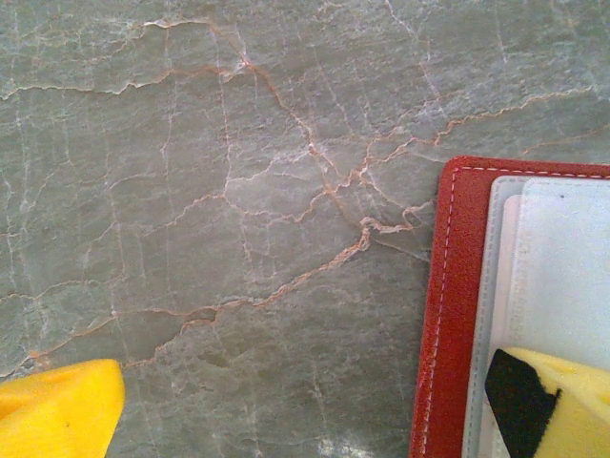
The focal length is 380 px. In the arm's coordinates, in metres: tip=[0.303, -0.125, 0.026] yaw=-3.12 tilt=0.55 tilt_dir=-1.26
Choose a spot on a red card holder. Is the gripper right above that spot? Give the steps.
Red card holder: at (467, 176)
Where the gripper would land: (316, 351)
Error right in the picture ≈ 0.044 m
Error up in the picture ≈ 0.049 m
Picture right, in the arm's axes = (cos(yaw), sin(yaw)) = (cos(-3.12), sin(-3.12)) = (-1.000, -0.022)
Picture up, in the arm's axes = (-sin(yaw), cos(yaw)) = (0.022, -1.000)
Move = error right × picture right + error up × picture up = 0.044 × (-1.000, -0.022) + 0.049 × (0.022, -1.000) = (-0.043, -0.050) m
New position = tip + move = (0.303, -0.125) + (-0.043, -0.050) = (0.260, -0.175) m
Distance to move = √((-0.043)² + (-0.050)²) = 0.066 m
Lined up (within 0.02 m)? 0.066 ≥ 0.02, so no
